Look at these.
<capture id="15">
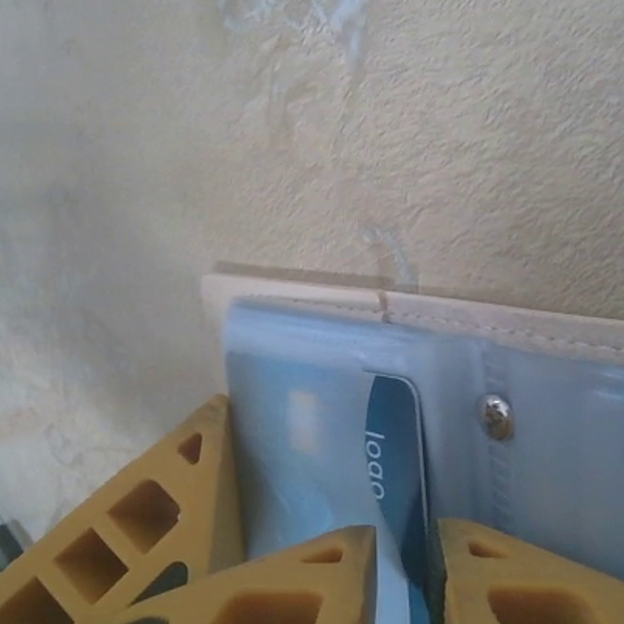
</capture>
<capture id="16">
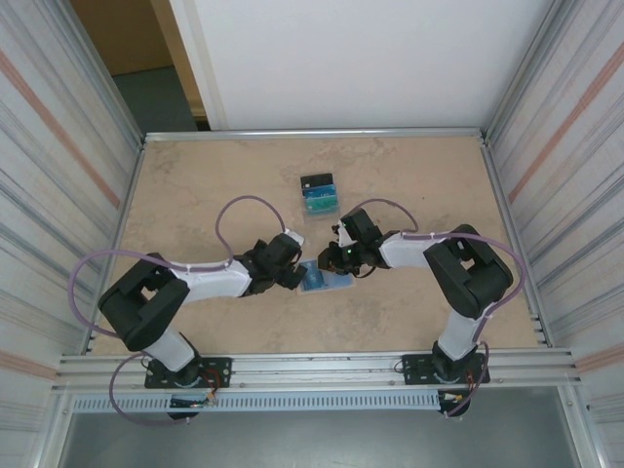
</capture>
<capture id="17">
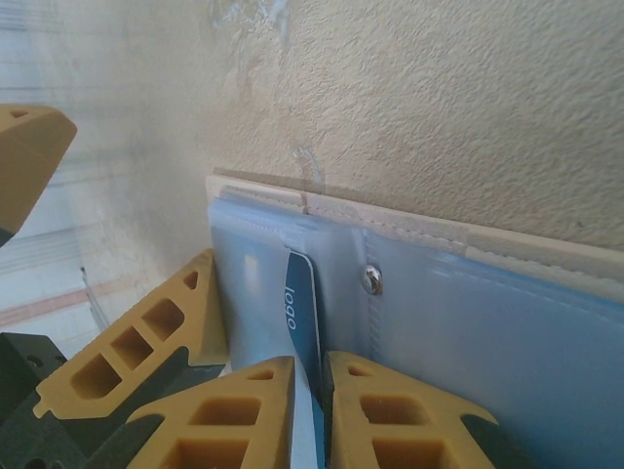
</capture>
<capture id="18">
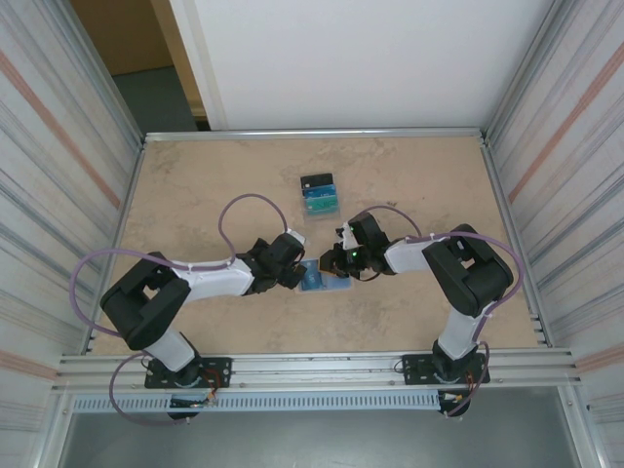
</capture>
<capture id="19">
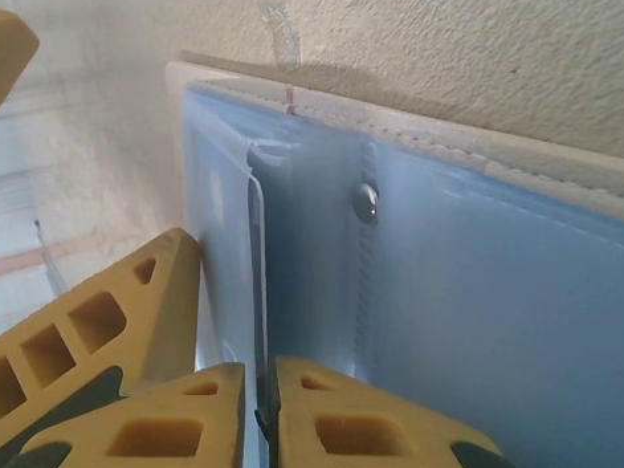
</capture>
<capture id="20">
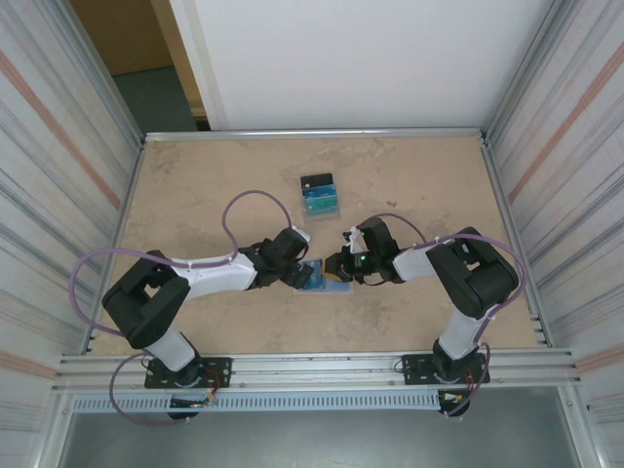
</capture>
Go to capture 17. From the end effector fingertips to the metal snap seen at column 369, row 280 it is 0.03 meters.
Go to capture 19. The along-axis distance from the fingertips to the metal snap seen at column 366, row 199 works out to 0.01 meters.
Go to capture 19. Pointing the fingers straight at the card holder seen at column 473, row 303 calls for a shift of 0.03 meters right and 0.03 meters up.
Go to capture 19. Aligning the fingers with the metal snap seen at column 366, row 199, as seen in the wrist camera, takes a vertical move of 0.03 meters up.
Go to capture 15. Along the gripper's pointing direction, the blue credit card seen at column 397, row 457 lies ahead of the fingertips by 0.01 meters.
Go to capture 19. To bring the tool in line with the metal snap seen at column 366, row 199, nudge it right.
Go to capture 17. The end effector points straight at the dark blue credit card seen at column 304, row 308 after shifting 0.00 meters left and 0.01 meters up.
